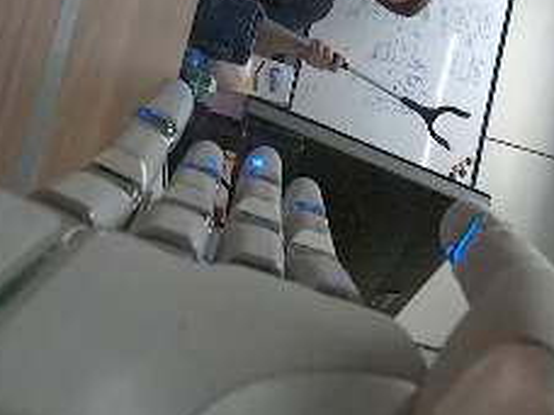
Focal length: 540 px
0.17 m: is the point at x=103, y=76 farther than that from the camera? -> yes
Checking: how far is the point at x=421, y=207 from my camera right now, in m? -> ~0.810 m
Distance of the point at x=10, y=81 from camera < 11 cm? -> no
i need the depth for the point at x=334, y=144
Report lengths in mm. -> ~785 mm
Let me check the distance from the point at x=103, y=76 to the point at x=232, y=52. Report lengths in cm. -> ~37.0 cm
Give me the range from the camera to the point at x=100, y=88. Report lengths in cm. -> ~37.3 cm
